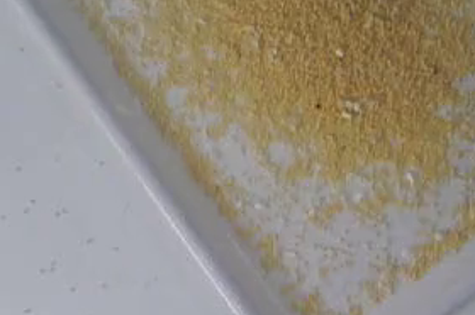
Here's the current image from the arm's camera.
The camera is 0.348 m above the table.
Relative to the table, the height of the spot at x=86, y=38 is 0.000 m.
